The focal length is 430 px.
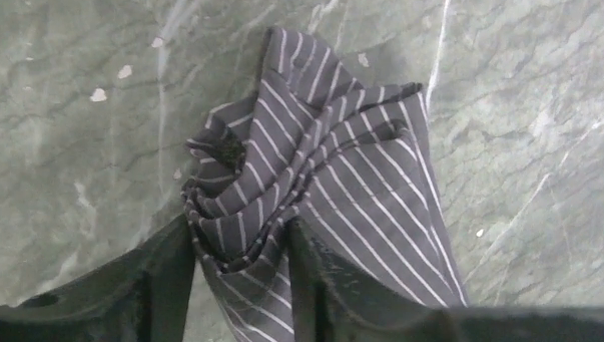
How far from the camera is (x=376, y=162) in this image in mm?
158

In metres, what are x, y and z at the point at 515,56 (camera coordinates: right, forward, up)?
(0.091, 0.195, 0.049)

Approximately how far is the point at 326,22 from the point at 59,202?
10.7 centimetres

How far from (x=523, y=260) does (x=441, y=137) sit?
3.73 inches

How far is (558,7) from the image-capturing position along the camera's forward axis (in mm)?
198

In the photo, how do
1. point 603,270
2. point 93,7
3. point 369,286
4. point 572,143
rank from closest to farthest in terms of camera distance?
point 369,286 < point 93,7 < point 572,143 < point 603,270

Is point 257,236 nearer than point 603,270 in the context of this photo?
Yes

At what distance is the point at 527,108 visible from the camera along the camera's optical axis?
20.7 cm

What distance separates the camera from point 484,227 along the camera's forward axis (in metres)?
0.216

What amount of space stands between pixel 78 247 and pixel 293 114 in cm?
8.3

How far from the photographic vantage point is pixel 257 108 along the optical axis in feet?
0.465

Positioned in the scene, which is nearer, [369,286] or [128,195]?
[369,286]

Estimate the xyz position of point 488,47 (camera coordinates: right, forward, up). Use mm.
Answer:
(76, 187, 51)

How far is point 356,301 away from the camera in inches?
3.15

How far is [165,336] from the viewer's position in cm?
12.6

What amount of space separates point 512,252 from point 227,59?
177 millimetres

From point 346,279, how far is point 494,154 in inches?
5.46

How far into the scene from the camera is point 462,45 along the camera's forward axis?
0.593 ft

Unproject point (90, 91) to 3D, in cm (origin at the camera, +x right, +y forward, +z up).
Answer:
(-6.4, 12.4, 2.4)

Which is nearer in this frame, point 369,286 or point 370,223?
point 369,286

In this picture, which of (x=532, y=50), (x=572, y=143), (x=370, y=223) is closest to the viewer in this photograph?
(x=370, y=223)

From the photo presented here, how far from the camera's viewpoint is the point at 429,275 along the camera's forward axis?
0.179 meters

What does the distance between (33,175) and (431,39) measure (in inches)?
5.89
